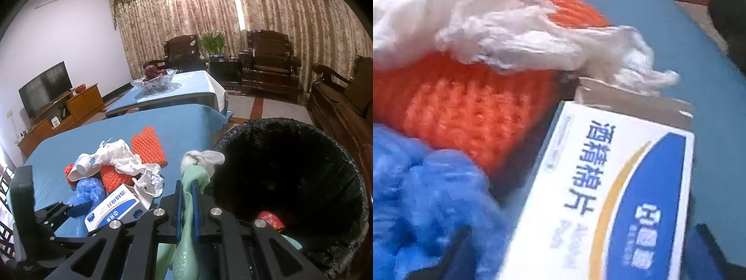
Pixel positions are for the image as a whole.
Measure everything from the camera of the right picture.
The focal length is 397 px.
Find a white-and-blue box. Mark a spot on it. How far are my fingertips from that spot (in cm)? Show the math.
Where the fingertips would meet: pixel (584, 240), depth ≈ 13.1 cm
White-and-blue box: pixel (594, 262), depth ≈ 11.2 cm
Forward = object depth − fingertip depth = 11.2 − 13.1 = -1.9 cm
Right of the fingertips ≈ 0.3 cm
Down from the fingertips ≈ 0.2 cm
Straight-line distance = √(forward² + right² + down²) = √((-1.9)² + 0.3² + 0.2²) = 1.9 cm
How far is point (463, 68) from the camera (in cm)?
16.7
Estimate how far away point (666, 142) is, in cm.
14.5
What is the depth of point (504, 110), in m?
0.16
